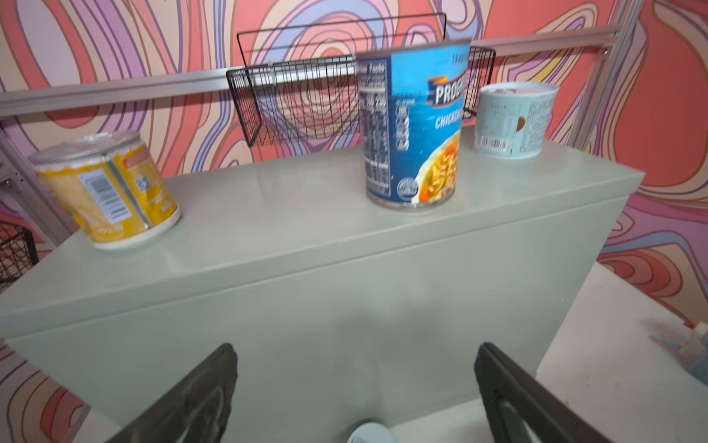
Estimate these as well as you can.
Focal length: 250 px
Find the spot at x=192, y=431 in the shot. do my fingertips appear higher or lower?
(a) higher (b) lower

(a) higher

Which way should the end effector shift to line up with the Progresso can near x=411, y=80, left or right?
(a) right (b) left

(a) right

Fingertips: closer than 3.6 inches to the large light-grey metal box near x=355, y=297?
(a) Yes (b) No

(b) No

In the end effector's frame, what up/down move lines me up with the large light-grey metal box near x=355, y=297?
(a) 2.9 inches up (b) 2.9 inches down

(b) 2.9 inches down

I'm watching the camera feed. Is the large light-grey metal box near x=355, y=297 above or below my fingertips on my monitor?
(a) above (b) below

(a) above

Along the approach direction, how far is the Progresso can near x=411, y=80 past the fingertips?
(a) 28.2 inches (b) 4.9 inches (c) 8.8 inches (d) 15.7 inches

(b) 4.9 inches

